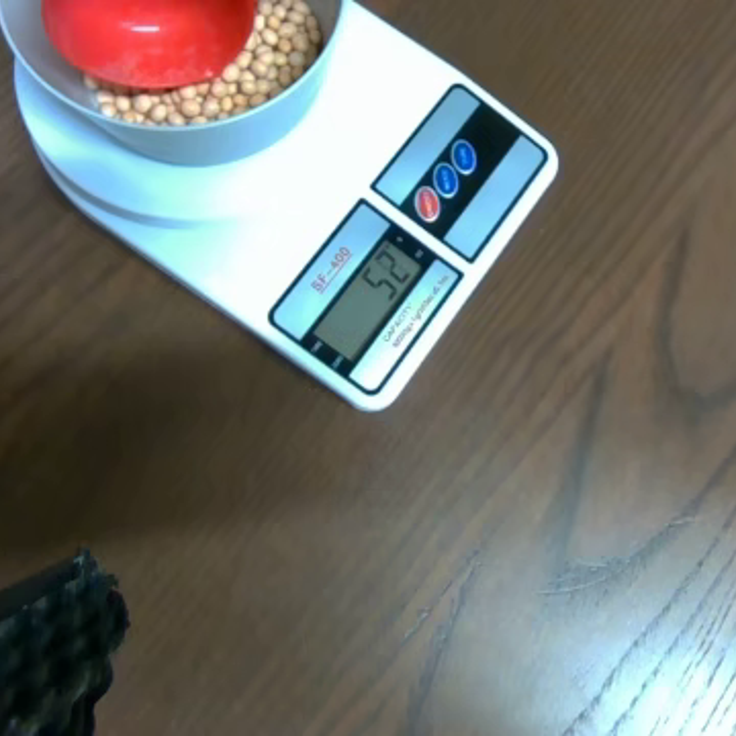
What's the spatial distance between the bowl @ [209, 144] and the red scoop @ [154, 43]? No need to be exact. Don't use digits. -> Four centimetres
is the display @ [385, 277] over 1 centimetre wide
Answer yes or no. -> Yes
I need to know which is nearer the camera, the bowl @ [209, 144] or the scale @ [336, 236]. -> The bowl
